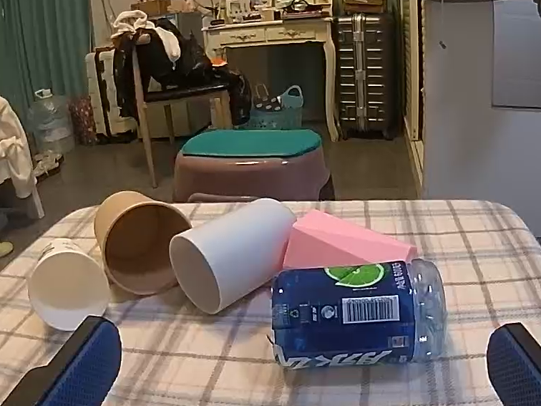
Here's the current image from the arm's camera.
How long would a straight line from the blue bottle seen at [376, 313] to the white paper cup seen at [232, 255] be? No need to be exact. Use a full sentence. The real-world distance between the blue bottle seen at [376, 313] and the white paper cup seen at [232, 255] is approximately 127 millimetres.
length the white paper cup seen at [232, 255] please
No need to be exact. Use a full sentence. The real-world length of the white paper cup seen at [232, 255] comes to approximately 105 millimetres.
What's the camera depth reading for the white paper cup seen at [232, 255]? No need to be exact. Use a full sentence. From the lens, the white paper cup seen at [232, 255] is about 334 millimetres away.
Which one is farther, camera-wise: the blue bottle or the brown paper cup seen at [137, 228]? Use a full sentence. Between the brown paper cup seen at [137, 228] and the blue bottle, the one that lies farther from the camera is the brown paper cup.
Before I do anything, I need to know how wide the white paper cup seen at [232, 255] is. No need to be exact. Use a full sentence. The white paper cup seen at [232, 255] is approximately 63 millimetres in width.
